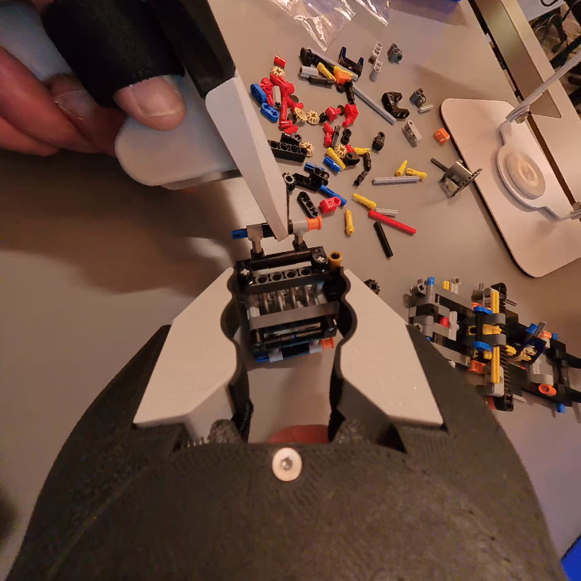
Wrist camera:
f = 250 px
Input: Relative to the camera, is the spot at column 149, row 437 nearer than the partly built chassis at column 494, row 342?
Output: yes
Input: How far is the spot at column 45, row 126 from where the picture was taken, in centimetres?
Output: approx. 10.6 cm
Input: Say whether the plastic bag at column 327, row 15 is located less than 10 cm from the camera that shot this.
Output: no
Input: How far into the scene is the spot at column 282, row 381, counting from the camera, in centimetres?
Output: approx. 15.0 cm
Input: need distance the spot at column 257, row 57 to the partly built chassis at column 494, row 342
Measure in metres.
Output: approx. 0.295 m
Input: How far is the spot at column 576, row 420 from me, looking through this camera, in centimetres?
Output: approx. 22.8 cm
